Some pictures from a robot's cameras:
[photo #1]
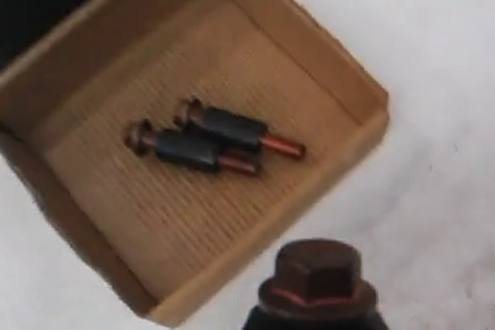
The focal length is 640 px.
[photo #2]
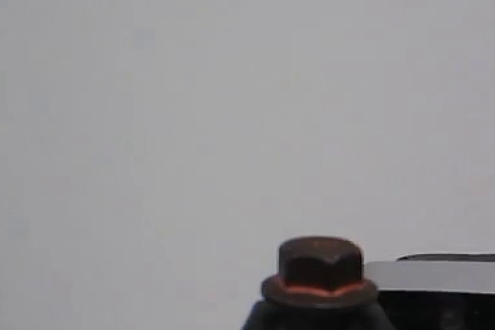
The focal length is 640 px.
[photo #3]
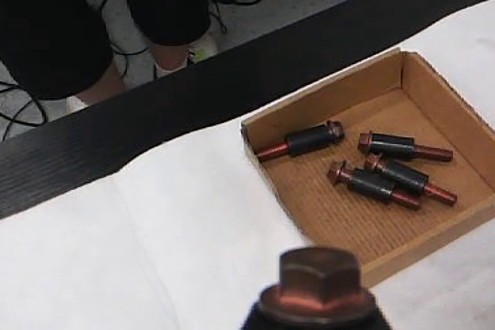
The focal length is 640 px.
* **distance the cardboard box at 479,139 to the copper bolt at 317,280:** 0.411 m
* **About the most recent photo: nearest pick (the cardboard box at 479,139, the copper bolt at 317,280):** The copper bolt
